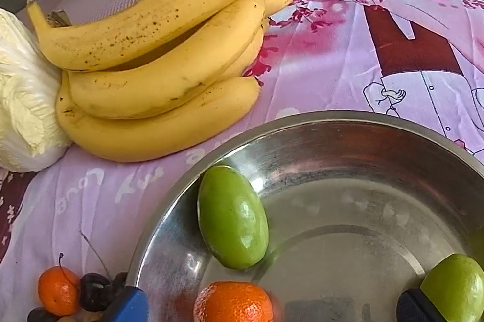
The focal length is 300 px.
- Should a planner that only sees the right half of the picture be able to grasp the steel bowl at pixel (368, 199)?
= yes
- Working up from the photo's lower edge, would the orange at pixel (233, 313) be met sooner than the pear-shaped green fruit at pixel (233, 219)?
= yes
